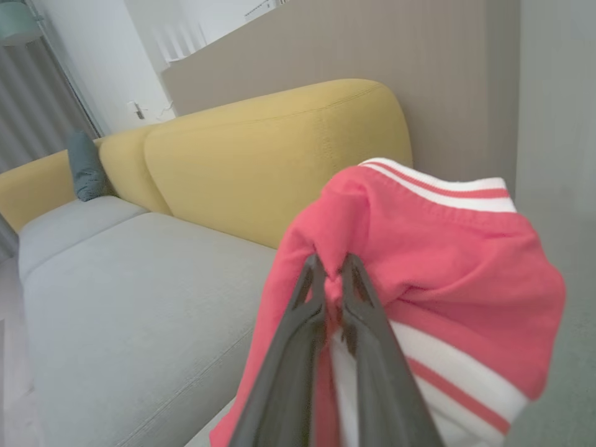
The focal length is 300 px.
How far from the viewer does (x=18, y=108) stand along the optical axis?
279.7cm

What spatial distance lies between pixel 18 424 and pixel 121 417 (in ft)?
2.978

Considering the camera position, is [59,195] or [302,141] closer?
[302,141]

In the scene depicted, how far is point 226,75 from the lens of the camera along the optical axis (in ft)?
3.984

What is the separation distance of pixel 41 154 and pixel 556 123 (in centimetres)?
373.4

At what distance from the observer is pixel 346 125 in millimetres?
589

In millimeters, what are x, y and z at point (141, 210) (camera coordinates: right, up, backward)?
(-755, 60, -1555)

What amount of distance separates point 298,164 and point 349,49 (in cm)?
38.2

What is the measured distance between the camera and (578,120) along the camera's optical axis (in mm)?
688

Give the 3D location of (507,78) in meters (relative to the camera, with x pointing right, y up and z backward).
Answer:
(0.493, 0.345, -0.668)

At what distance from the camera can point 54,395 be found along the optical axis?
55.0 centimetres

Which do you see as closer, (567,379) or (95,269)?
(567,379)

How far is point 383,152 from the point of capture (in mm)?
649

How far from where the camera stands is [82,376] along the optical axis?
55.8 centimetres

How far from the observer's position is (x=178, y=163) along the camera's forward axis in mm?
1118

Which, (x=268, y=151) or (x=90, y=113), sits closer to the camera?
(x=268, y=151)

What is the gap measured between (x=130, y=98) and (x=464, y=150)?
6.782 ft
